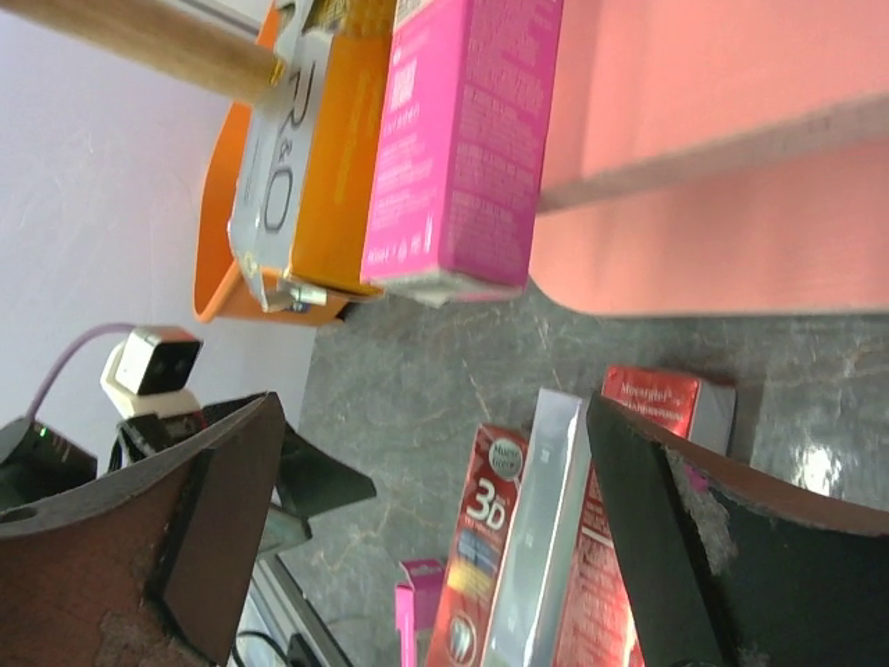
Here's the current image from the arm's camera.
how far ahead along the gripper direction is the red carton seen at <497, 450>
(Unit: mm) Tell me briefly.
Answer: Estimated 100 millimetres.
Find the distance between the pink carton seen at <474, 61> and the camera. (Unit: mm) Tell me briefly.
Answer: The depth is 130 millimetres.
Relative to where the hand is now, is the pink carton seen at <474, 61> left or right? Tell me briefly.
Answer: Confirmed: right.
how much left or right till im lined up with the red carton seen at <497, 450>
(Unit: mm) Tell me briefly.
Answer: Estimate: 41 millimetres to the right.
